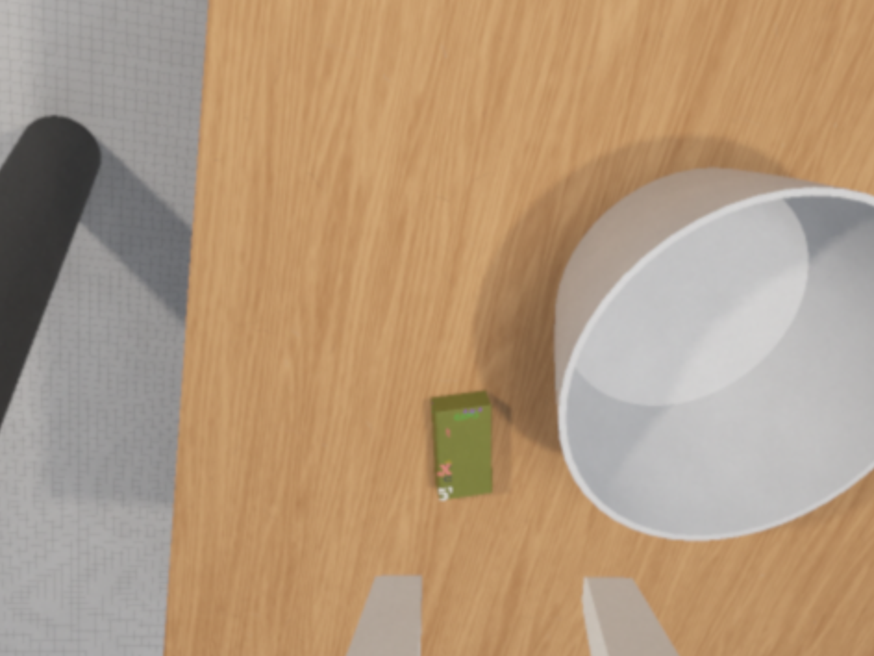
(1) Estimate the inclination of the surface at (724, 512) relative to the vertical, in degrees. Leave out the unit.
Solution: 13
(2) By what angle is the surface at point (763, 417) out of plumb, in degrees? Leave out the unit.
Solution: 16
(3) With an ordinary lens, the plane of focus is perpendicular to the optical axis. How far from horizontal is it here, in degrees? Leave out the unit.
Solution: 31
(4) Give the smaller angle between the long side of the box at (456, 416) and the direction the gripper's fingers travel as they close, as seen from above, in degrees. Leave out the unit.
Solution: 87
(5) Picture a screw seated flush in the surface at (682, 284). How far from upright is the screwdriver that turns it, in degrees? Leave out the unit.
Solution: 0
